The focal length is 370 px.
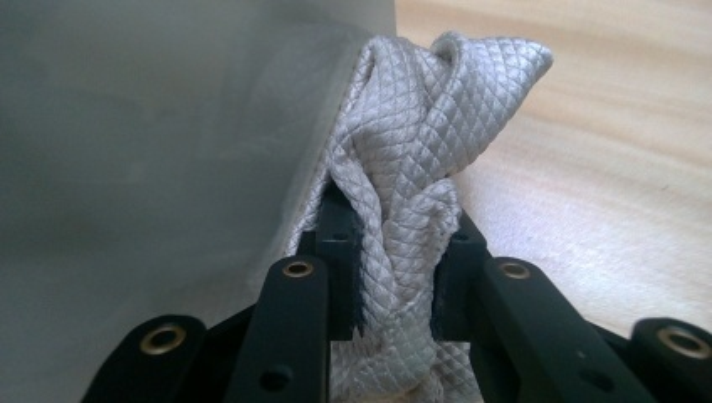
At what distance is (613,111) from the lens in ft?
0.463

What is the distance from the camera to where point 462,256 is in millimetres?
77

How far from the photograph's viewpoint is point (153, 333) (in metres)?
0.059

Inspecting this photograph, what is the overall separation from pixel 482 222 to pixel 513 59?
0.209 feet

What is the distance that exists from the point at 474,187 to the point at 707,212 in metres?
0.077

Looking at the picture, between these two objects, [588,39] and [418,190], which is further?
[588,39]

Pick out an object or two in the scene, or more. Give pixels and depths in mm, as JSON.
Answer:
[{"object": "quilted cloth", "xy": [420, 118], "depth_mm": 84}]

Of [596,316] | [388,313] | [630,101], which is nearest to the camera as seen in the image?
[388,313]

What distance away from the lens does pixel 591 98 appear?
0.144m

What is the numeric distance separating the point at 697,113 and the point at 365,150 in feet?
0.449

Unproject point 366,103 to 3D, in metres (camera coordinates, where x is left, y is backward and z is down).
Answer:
(-0.003, -0.086, -0.023)

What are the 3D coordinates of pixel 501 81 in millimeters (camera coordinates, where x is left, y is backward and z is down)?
(-34, -86, -28)

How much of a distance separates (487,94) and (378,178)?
32mm

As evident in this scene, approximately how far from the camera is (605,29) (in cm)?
15.4

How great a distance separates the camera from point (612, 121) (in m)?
0.140

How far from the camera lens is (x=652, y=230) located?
124mm

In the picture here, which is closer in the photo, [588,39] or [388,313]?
[388,313]

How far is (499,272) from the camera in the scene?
0.071 metres
